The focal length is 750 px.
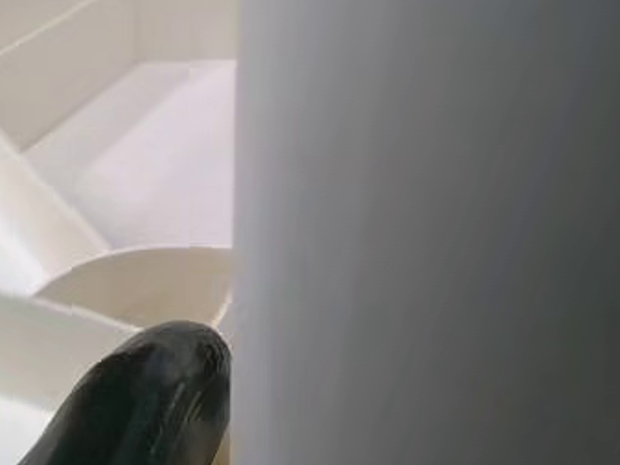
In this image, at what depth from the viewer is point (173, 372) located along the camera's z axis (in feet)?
0.248

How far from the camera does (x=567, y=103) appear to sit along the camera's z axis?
0.044m

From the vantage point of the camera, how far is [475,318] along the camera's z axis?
50 millimetres

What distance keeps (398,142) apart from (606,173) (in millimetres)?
13

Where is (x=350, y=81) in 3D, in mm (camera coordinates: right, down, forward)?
(3, -10, 48)

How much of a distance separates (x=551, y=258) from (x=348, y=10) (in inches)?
0.80

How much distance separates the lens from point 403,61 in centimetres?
4.6

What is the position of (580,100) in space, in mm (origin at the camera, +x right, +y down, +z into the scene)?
(16, -8, 44)

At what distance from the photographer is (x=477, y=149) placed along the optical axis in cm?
4.6

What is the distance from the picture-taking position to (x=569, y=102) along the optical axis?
0.044 meters

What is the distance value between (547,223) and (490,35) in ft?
0.040

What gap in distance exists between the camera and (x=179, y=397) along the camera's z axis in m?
0.073

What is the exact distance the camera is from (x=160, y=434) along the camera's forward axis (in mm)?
68

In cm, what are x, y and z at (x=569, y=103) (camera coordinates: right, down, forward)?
(1.5, -0.8, 4.4)

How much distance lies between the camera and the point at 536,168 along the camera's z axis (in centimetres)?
4.6

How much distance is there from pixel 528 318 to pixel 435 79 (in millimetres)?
17
